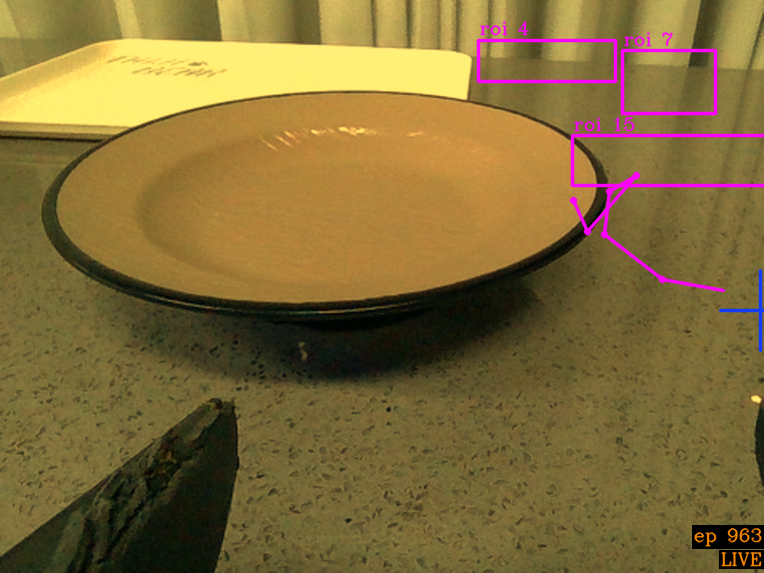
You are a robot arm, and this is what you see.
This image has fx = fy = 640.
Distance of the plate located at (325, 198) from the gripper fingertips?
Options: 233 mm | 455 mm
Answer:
233 mm
